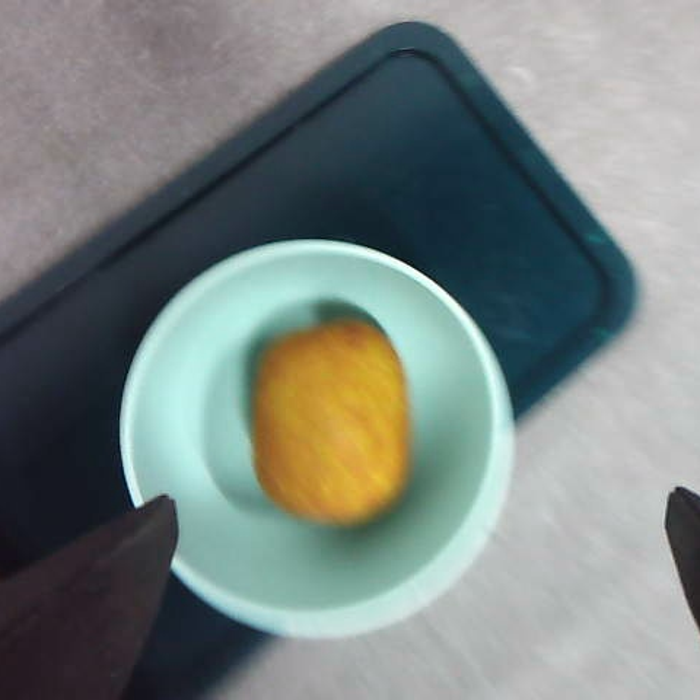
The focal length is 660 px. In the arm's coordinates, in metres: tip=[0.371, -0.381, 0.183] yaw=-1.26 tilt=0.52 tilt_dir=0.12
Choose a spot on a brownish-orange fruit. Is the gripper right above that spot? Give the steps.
Brownish-orange fruit: pixel (331, 430)
Going straight down, the gripper lands at: (396, 482)
Error right in the picture ~ -0.023 m
Error up in the picture ~ 0.018 m
Picture right, in the arm's axes = (cos(yaw), sin(yaw)) = (cos(-1.26), sin(-1.26)) = (0.306, -0.952)
Picture up, in the arm's axes = (-sin(yaw), cos(yaw)) = (0.952, 0.306)
Move = error right * picture right + error up * picture up = -0.023 * (0.306, -0.952) + 0.018 * (0.952, 0.306) = (0.010, 0.027) m
Target = tip + move = (0.371, -0.381) + (0.010, 0.027) = (0.381, -0.354) m
Length of the move = sqrt(0.010**2 + 0.027**2) = 0.029 m
Lined up (within 0.02 m)? 0.029 >= 0.02, so no
